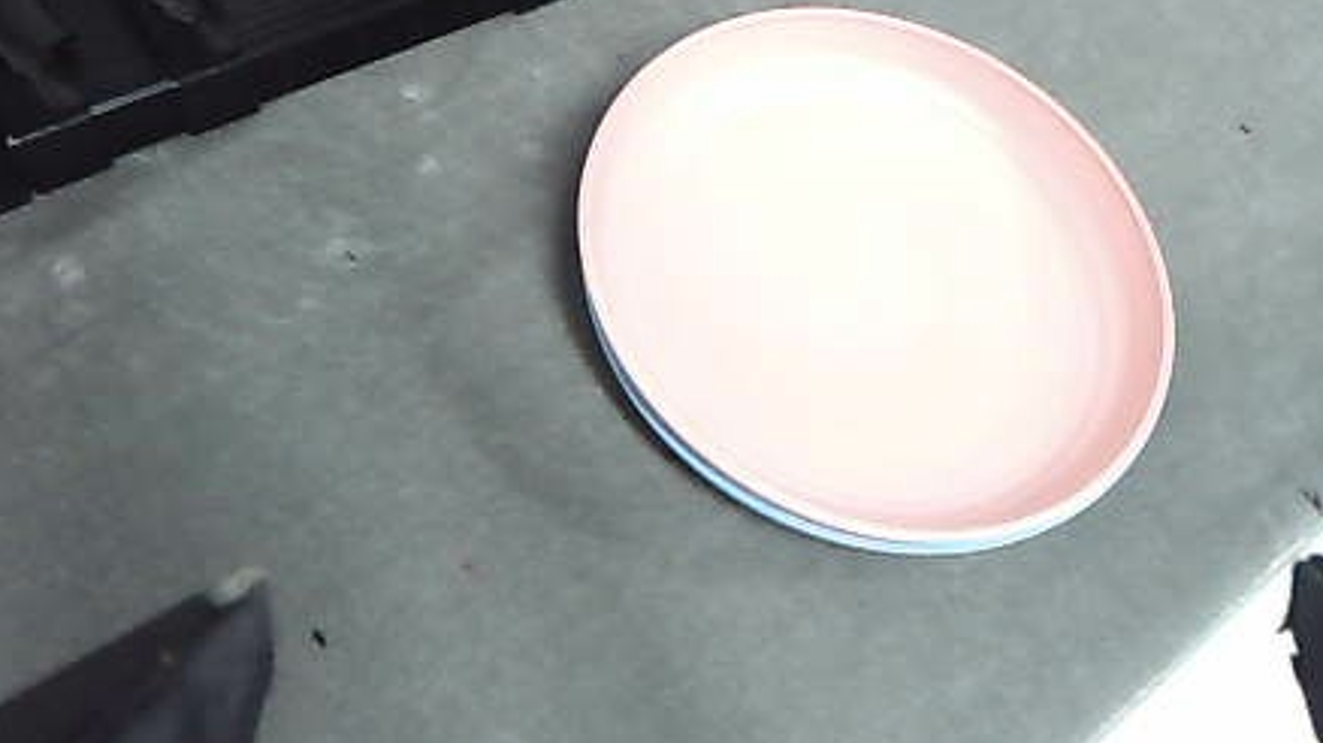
- Not the length, the width: how wide is the pink plate located at x=877, y=291, in mm? Roughly is fine. Just the number.
= 201
- Find the distance between the black rack located at x=86, y=4 and the camera. In mm, please. Roughly is fine. Just the number.
= 455
- How far from the pink plate located at x=877, y=291 is the black rack located at x=86, y=4, in mm? Roughly is fine. Just the number.
= 279
